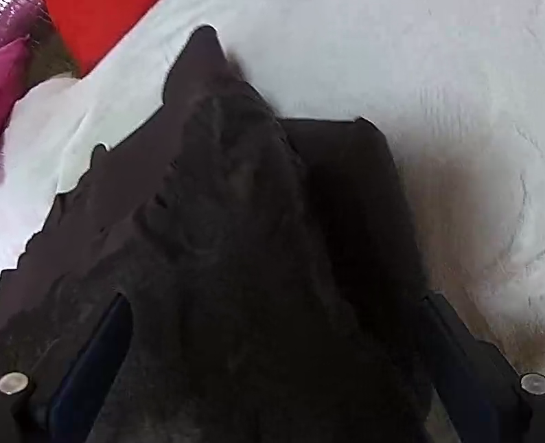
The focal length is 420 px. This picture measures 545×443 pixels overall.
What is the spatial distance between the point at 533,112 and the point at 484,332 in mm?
87

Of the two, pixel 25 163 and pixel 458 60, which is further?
pixel 25 163

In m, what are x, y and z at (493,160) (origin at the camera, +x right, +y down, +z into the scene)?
(0.088, -0.022, 0.150)

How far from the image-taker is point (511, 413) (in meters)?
0.07

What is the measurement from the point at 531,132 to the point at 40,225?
539mm

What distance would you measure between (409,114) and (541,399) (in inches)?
5.69

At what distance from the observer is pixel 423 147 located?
0.569 ft

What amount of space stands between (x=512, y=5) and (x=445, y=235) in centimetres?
11.7

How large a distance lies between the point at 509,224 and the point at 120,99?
0.40m

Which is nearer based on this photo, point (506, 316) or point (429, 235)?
point (506, 316)

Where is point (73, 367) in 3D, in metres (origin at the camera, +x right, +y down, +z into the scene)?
(-0.041, 0.032, 0.078)

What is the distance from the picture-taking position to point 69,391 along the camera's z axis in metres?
0.07

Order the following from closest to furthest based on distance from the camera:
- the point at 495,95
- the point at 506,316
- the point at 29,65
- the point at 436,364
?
the point at 436,364
the point at 506,316
the point at 495,95
the point at 29,65

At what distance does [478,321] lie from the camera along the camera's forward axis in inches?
5.37

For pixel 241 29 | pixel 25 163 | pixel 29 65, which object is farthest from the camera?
pixel 29 65

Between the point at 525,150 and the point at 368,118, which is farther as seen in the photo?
the point at 368,118

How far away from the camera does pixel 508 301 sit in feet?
0.43

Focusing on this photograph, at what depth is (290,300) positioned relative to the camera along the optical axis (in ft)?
0.44

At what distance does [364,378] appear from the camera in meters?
0.12

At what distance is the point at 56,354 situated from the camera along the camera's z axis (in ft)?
0.27

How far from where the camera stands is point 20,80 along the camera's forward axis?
2.067 feet

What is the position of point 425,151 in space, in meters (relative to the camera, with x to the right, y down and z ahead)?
(0.066, -0.029, 0.172)

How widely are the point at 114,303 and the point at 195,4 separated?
0.36 meters
